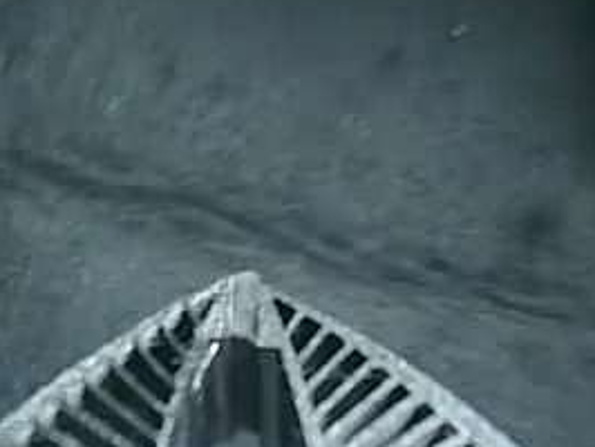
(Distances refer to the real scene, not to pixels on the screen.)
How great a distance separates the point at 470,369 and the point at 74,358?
0.08 meters

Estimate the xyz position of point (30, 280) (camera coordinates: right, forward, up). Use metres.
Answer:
(-0.051, 0.199, -0.011)

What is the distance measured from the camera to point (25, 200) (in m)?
0.21

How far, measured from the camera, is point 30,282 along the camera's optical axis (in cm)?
19.9

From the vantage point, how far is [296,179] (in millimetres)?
221

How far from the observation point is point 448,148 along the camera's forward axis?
0.771 ft

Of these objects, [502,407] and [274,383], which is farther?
[502,407]

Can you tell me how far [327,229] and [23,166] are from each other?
0.06 metres

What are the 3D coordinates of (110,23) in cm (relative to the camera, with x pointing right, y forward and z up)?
(-4.3, 23.0, 4.6)

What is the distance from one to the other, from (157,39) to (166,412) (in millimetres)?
141

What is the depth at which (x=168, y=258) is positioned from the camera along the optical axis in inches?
8.14

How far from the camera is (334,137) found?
0.23 meters

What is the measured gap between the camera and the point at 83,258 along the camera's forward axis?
0.20 m

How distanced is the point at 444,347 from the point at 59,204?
0.08 meters

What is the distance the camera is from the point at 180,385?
0.362ft

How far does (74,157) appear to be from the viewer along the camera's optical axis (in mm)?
213

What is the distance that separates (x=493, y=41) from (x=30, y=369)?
0.454ft

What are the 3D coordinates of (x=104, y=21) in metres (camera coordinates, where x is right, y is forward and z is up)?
(-0.044, 0.231, 0.046)

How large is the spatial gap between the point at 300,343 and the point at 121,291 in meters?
0.09
